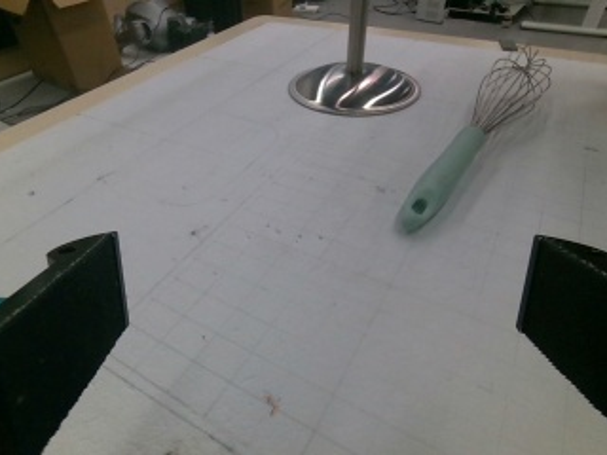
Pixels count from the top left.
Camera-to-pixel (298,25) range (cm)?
68.5
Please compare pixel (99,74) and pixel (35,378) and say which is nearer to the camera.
pixel (35,378)
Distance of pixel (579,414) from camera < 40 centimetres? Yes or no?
Yes.
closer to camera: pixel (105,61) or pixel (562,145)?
pixel (562,145)
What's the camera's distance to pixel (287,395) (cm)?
19.9
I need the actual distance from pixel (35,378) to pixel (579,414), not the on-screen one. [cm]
22.4
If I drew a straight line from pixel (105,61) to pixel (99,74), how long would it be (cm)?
7.5
